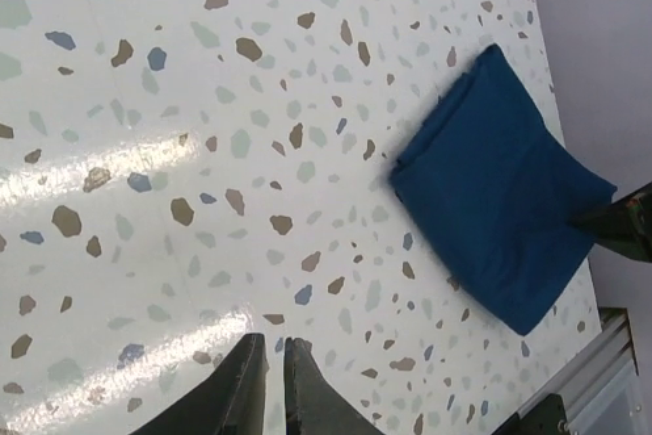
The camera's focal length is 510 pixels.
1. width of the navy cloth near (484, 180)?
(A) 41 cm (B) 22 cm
(B)
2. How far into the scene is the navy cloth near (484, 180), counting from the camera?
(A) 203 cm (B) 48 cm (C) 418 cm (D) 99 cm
(B)
